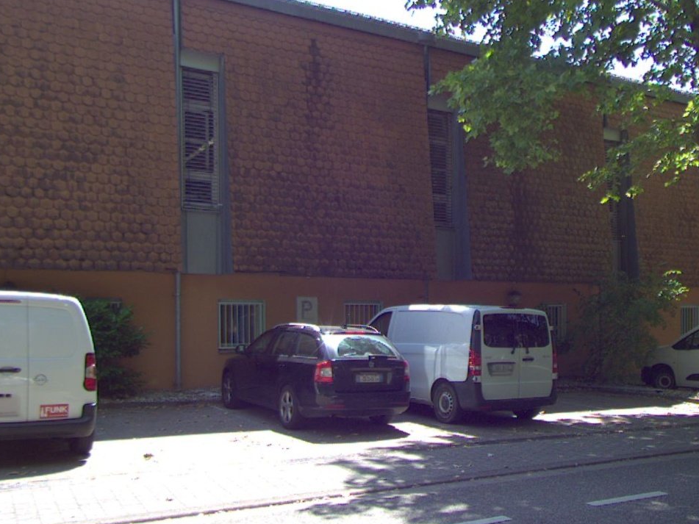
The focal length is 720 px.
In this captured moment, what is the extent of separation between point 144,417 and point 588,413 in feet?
24.5

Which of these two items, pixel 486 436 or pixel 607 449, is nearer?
pixel 607 449

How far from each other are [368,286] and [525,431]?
21.4 ft

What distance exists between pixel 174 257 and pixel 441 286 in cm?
657

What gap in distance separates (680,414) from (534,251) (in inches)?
236

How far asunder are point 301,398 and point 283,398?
55cm

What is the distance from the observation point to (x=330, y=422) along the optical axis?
10994mm

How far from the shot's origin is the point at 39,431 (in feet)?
25.1

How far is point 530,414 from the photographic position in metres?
12.1

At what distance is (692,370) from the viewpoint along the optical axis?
16.1 metres

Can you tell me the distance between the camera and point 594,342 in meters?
17.7

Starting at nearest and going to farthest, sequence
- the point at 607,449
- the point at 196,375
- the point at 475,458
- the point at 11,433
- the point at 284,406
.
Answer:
the point at 11,433 < the point at 475,458 < the point at 607,449 < the point at 284,406 < the point at 196,375

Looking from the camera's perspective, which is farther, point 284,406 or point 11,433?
point 284,406

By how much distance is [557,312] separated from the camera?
62.1 feet

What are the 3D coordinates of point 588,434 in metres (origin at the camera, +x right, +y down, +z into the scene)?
(3.33, 2.31, 9.78)

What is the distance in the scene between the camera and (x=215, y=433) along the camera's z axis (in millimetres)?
9773

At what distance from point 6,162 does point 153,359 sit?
4117 mm

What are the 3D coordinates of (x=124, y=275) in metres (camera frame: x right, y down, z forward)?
(-4.15, 0.25, 13.68)

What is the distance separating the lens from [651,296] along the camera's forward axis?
53.1 feet

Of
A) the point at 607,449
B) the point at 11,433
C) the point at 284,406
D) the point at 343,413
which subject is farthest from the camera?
the point at 284,406

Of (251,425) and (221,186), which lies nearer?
(251,425)

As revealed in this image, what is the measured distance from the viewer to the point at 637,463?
26.1ft

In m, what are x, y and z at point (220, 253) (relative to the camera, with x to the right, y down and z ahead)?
(-2.47, -0.14, 14.12)
